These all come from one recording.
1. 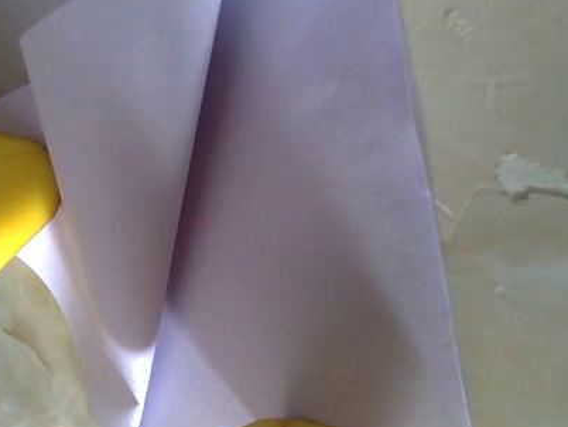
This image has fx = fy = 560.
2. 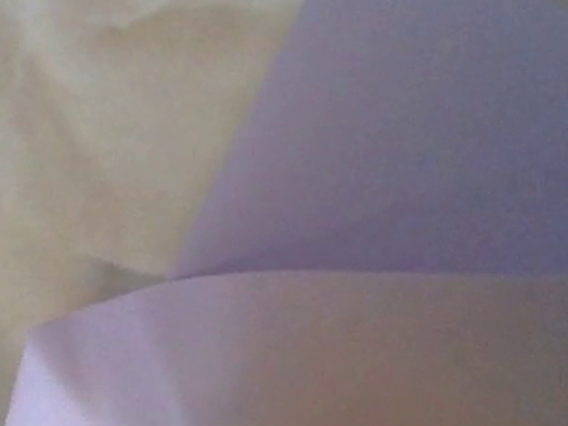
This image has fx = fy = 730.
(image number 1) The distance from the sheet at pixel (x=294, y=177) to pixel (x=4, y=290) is 11.7 cm.
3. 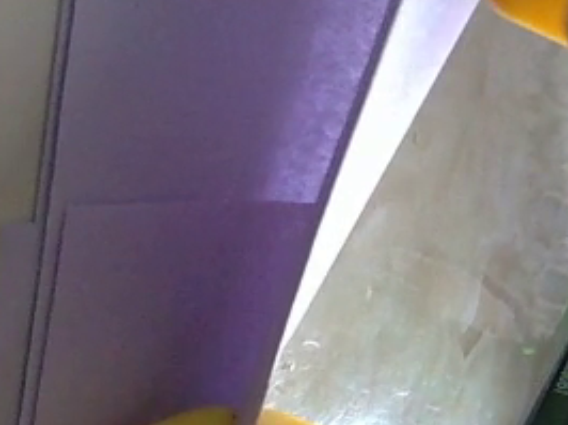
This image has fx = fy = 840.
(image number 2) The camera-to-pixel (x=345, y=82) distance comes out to 7.4 cm.
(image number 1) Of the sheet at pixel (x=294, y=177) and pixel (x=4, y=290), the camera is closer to the sheet at pixel (x=294, y=177).
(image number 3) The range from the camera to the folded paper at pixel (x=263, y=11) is 8.8 cm.
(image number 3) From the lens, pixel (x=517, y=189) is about 22.9 cm away.
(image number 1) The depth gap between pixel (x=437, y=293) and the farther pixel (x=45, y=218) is 4.3 cm.
